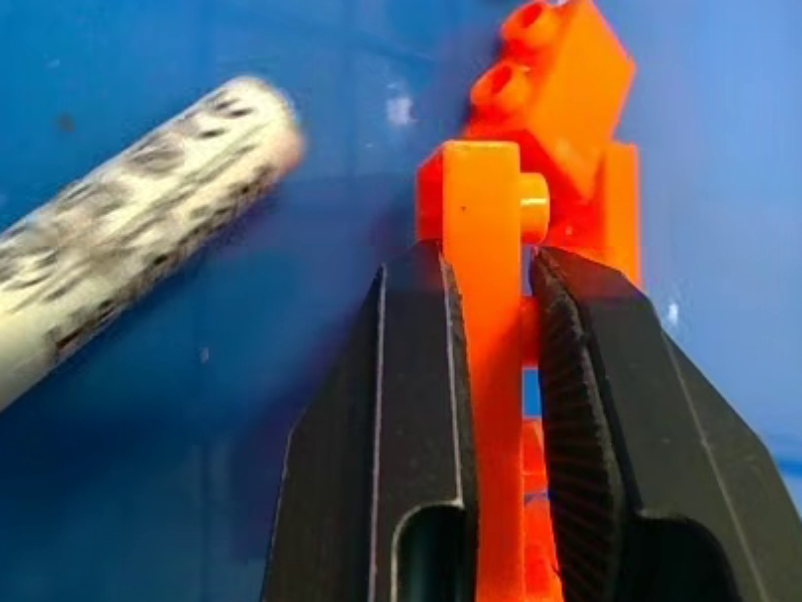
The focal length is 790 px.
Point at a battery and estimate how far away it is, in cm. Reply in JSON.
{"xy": [24, 302], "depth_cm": 8.1}
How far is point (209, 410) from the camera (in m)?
0.102
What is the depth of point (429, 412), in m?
0.066
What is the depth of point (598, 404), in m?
0.068
